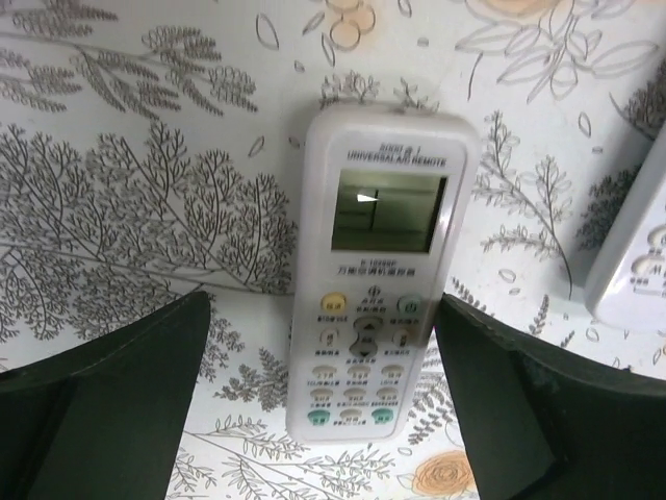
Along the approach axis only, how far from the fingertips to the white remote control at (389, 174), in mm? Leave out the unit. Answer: 8
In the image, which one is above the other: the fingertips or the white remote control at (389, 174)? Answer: the white remote control at (389, 174)
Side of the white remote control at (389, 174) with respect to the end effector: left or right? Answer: right
